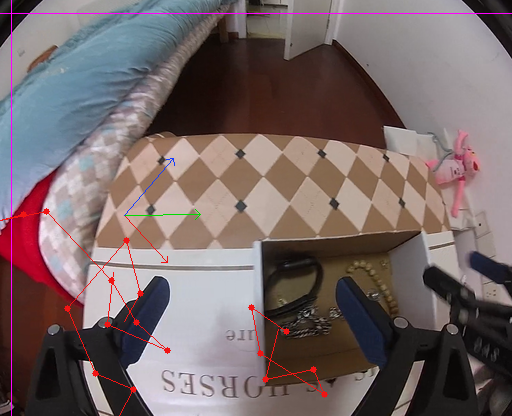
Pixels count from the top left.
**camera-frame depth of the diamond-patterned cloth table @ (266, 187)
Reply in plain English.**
Its depth is about 27.8 centimeters.

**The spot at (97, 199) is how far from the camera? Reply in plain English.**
Maybe 28.9 centimeters.

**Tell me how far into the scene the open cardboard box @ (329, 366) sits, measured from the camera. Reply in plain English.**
I'd estimate 14.8 centimeters.

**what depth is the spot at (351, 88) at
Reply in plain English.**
120.5 centimeters from the camera.

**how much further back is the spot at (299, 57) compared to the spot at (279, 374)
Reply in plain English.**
125.3 centimeters more distance.

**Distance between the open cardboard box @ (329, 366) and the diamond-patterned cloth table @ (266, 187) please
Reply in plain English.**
roughly 22.4 centimeters

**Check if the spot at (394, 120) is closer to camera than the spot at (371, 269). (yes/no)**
No

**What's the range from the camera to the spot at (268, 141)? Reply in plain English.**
Approximately 31.3 centimeters.

